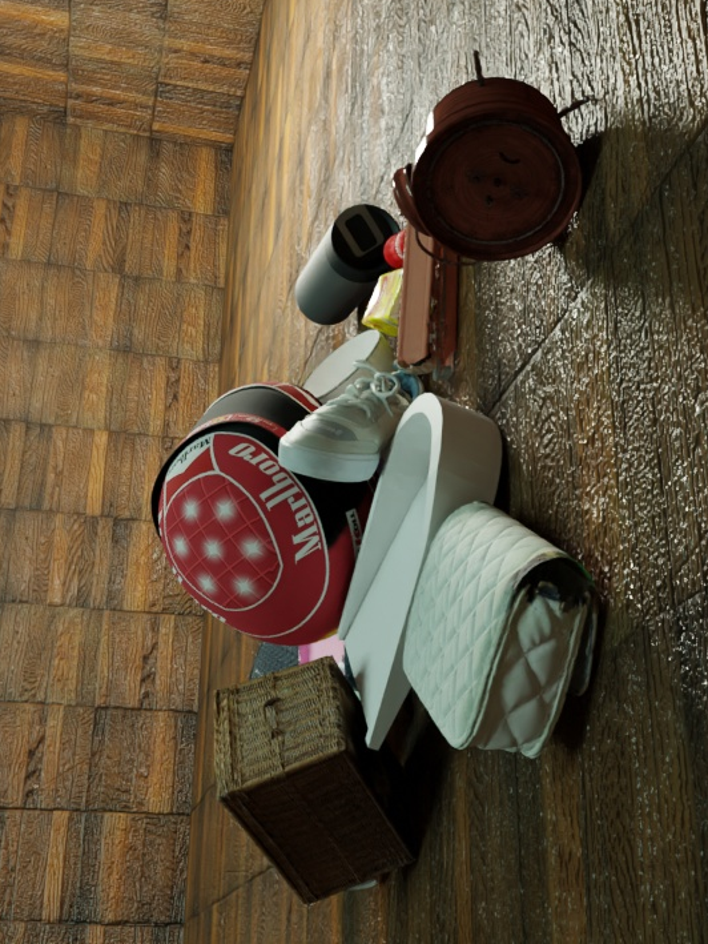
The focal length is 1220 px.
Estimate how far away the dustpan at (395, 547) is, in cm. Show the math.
Endpoints: (493, 421), (365, 742)
Physical span ≈ 28.4 cm
Span in pixels = √((493 − 365)² + (742 − 421)²) = 346 px
Distance from the camera = focal length × physical span / span in pixels = 1220 × 28.4 / 346 = 100.1 cm
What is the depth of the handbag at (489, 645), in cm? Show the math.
Endpoints: (487, 503), (487, 750)
Physical span ≈ 16.6 cm
Span in pixels = 750 − 503 = 247 px
Distance from the camera = focal length × physical span / span in pixels = 1220 × 16.6 / 247 = 82.0 cm
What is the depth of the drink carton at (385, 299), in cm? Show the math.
Endpoints: (399, 268), (386, 335)
Physical span ≈ 6.9 cm
Span in pixels = √((399 − 386)² + (335 − 268)²) = 68 px
Distance from the camera = focal length × physical span / span in pixels = 1220 × 6.9 / 68 = 123.8 cm
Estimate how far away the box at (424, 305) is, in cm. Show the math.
Endpoints: (427, 237), (420, 367)
Physical span ≈ 12.2 cm
Span in pixels = √((427 − 420)² + (367 − 237)²) = 130 px
Distance from the camera = focal length × physical span / span in pixels = 1220 × 12.2 / 130 = 114.5 cm
